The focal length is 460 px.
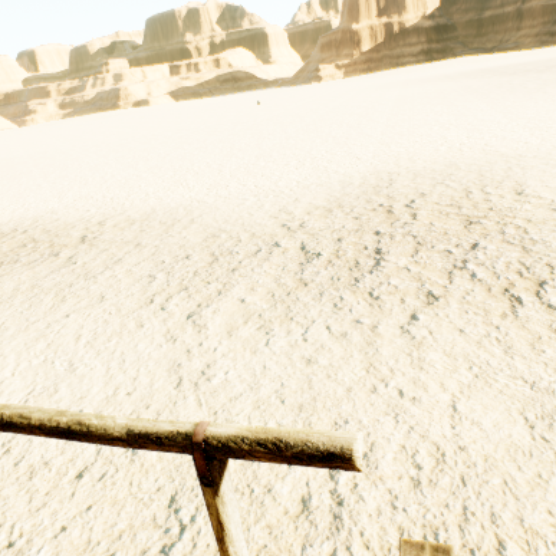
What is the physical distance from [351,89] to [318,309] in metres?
46.3

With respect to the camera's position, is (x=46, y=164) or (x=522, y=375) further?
(x=46, y=164)

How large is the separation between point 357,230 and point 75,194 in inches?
353

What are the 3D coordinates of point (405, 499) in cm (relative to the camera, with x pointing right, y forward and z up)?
(66, 242, -114)

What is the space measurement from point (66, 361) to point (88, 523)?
1.97 meters

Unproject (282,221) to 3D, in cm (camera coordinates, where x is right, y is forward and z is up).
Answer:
(7, 726, 90)

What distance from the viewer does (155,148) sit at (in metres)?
20.3

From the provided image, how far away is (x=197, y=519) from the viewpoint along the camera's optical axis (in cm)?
249

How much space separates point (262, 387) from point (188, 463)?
80cm

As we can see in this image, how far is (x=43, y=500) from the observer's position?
2.76 meters

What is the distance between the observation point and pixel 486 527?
222 cm

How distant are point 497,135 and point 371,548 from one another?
11.6 meters

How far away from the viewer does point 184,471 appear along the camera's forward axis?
281cm

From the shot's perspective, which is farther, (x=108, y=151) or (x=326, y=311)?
(x=108, y=151)

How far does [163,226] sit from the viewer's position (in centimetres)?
805

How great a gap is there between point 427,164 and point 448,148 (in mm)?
1672

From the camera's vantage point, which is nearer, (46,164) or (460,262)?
(460,262)

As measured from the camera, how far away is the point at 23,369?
13.7 ft

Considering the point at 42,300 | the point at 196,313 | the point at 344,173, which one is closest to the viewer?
the point at 196,313

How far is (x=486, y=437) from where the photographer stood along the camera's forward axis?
8.92ft

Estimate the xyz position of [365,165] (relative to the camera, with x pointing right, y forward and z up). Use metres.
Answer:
(1.98, 10.33, 2.55)

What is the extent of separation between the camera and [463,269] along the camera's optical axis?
4.79 meters

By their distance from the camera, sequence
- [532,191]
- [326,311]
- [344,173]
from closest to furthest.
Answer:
[326,311]
[532,191]
[344,173]
